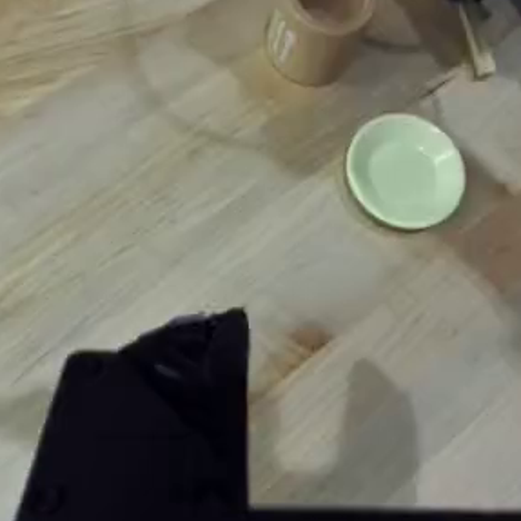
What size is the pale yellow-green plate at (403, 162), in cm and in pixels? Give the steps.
True span ~ 7.8 cm
Edges: (347, 172), (463, 172)
Apparent span = 463 - 347 = 116 px
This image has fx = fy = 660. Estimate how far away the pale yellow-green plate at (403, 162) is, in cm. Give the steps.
Depth = focal length * true span / apparent span = 660 * 7.8 / 116 = 44.4 cm
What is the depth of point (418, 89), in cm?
45.4
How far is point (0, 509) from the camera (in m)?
0.348
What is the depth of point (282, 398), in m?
0.387
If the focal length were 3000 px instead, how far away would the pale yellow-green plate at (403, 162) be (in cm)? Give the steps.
Depth = focal length * true span / apparent span = 3000 * 7.8 / 116 = 201.7 cm
